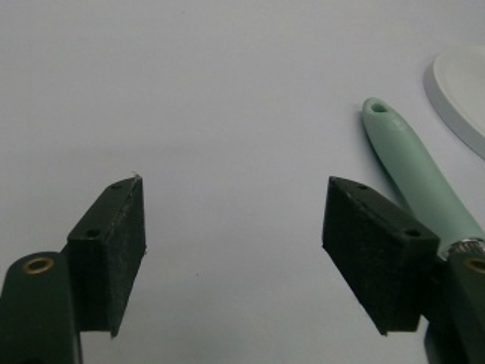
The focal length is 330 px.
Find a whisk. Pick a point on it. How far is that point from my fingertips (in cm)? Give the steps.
Where the fingertips would meet: pixel (228, 204), depth ≈ 11.4 cm
Whisk: pixel (422, 178), depth ≈ 17.9 cm
Forward = object depth − fingertip depth = 17.9 − 11.4 = 6.5 cm
Right of the fingertips ≈ 11.2 cm
Down from the fingertips ≈ -1.0 cm
Distance = √(forward² + right² + down²) = √(6.5² + 11.2² + (-1.0)²) = 13.0 cm
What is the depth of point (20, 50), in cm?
23.1
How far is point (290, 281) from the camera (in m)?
0.154
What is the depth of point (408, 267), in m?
0.070
